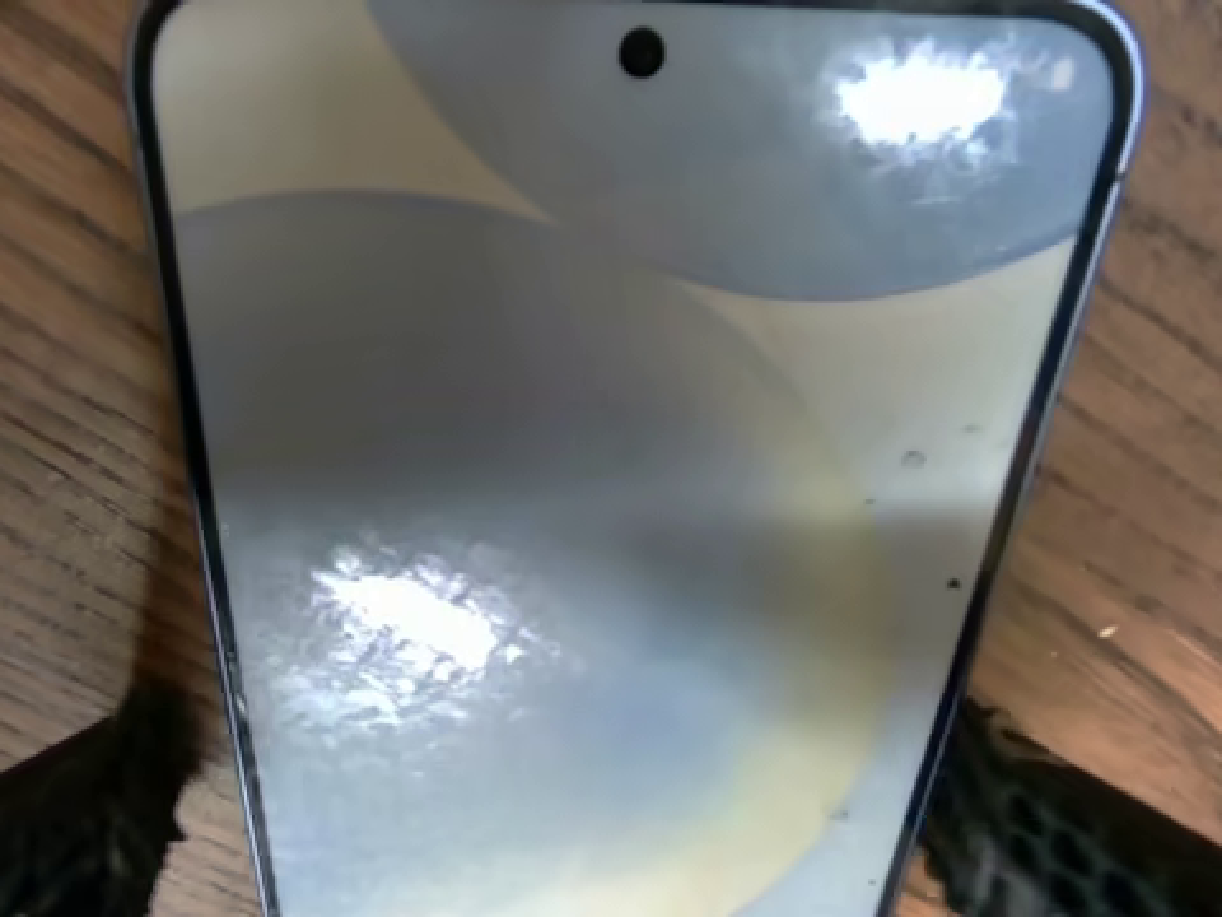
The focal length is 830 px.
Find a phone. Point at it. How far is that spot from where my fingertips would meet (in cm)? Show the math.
Where the fingertips would meet: at (554, 753), depth ≈ 9.5 cm
Phone: at (625, 266), depth ≈ 6.7 cm
Forward = object depth - fingertip depth = 6.7 - 9.5 = -2.8 cm
Right of the fingertips ≈ 0.6 cm
Down from the fingertips ≈ -4.9 cm
Straight-line distance = √(forward² + right² + down²) = √((-2.8)² + 0.6² + (-4.9)²) = 5.7 cm
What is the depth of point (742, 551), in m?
0.078
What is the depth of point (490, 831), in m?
0.091
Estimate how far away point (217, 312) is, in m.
0.068
